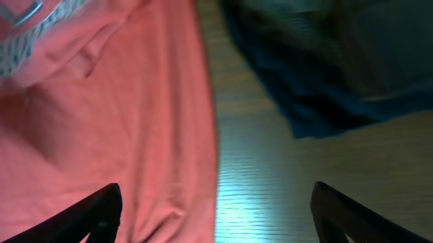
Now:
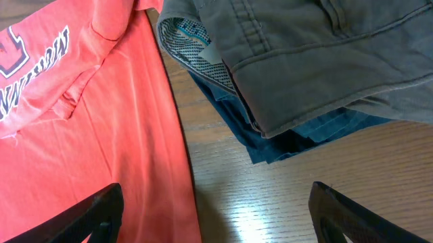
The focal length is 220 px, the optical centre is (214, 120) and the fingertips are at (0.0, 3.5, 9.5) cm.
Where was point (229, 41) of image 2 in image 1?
out of view
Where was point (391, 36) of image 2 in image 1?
out of view
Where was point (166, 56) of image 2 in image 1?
[205, 14]
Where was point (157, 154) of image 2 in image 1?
[182, 125]
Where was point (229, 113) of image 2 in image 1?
[273, 83]
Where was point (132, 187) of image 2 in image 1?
[152, 157]
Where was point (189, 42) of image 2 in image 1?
out of view
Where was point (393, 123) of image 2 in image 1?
out of view
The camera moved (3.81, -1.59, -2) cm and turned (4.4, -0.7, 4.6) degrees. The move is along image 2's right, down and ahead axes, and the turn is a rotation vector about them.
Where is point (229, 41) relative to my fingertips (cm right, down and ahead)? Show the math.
Same point in image 1: out of view, so can't triangulate
Estimated depth ≈ 10.9 cm
Right of the camera = (x − centre x) × depth / focal length = (229 − 214) × 10.9 / 220 = 0.7 cm
Down from the camera = (y − centre y) × depth / focal length = (41 − 120) × 10.9 / 220 = -3.9 cm
From the fingertips = (right, down, depth) − fingertips = (0.7, -3.9, 10.9) − (0.0, 3.5, 9.5) = (0.7, -7.4, 1.4) cm
Between the fingers? no
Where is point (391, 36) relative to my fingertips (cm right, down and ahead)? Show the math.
Same point in image 1: out of view, so can't triangulate
Estimated depth ≈ 11.1 cm
Right of the camera = (x − centre x) × depth / focal length = (391 − 214) × 11.1 / 220 = 8.9 cm
Down from the camera = (y − centre y) × depth / focal length = (36 − 120) × 11.1 / 220 = -4.2 cm
From the fingertips = (right, down, depth) − fingertips = (8.9, -4.2, 11.1) − (0.0, 3.5, 9.5) = (8.9, -7.7, 1.6) cm
Between the fingers? no
